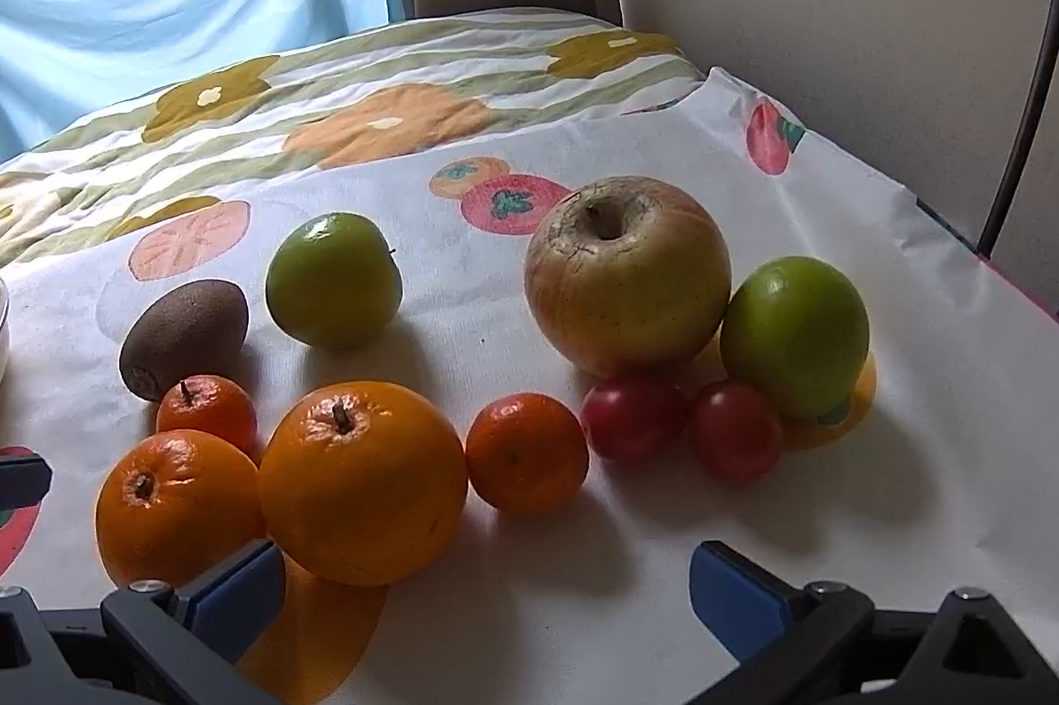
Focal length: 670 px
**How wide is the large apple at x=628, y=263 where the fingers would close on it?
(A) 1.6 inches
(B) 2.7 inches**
B

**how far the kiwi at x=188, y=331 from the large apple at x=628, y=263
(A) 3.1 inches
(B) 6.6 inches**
B

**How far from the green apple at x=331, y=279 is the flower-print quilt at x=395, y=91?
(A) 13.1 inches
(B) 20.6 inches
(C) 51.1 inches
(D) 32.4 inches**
D

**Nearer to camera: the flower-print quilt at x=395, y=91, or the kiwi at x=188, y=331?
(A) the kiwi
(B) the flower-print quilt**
A

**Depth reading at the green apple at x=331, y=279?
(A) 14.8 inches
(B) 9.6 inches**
B

